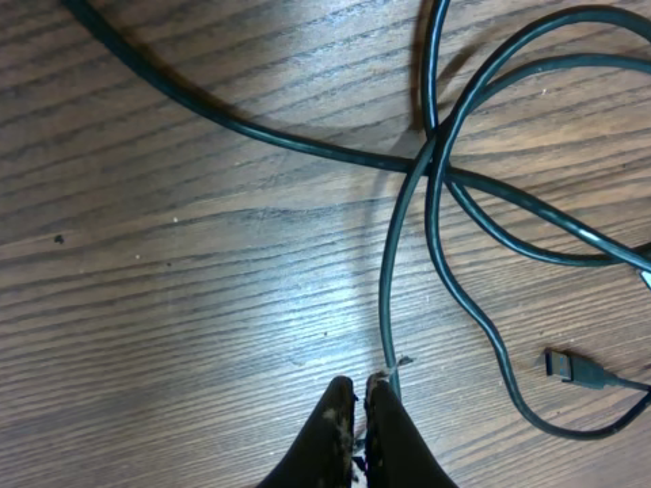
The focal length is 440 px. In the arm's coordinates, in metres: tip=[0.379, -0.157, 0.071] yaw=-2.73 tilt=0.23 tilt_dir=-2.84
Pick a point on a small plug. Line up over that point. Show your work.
Small plug: at (577, 370)
Going straight down, the gripper lands at: (316, 238)
Offset right in the image ~ 0.133 m
Offset up in the image ~ -0.088 m
Image right, in the arm's axes = (cos(yaw), sin(yaw)) = (cos(-2.73), sin(-2.73)) = (-0.916, -0.400)
Image up, in the arm's axes = (-sin(yaw), cos(yaw)) = (0.400, -0.916)
Move = offset right * image right + offset up * image up = 0.133 * (-0.916, -0.400) + (-0.088) * (0.400, -0.916) = (-0.157, 0.027) m
Target = tip + move = (0.379, -0.157) + (-0.157, 0.027) = (0.222, -0.130) m
Distance to move = sqrt((-0.157)**2 + 0.027**2) = 0.159 m
Lined up to begin with (within 0.02 m)? 0.159 >= 0.02, so no
